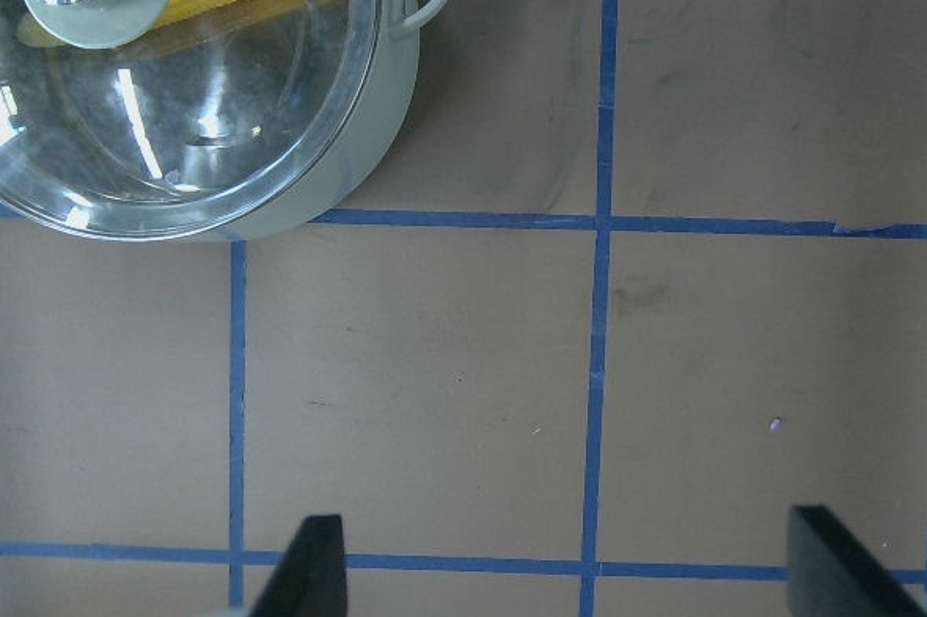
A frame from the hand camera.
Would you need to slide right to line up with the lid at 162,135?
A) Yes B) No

B

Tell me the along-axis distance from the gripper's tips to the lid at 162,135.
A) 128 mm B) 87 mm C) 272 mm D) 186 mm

C

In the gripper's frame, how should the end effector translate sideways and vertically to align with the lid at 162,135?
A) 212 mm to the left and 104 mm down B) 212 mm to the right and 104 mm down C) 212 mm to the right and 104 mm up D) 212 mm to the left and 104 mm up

D

